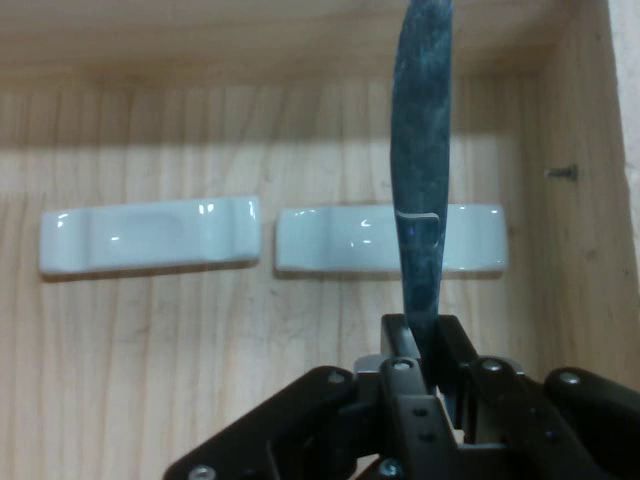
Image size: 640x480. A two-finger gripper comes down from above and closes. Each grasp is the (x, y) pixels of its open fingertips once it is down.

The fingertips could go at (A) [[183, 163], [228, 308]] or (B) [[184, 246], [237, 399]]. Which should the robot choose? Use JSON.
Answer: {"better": "A", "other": "finger_hits_object"}

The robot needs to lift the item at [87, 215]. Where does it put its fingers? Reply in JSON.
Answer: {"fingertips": [[153, 186], [154, 291]]}

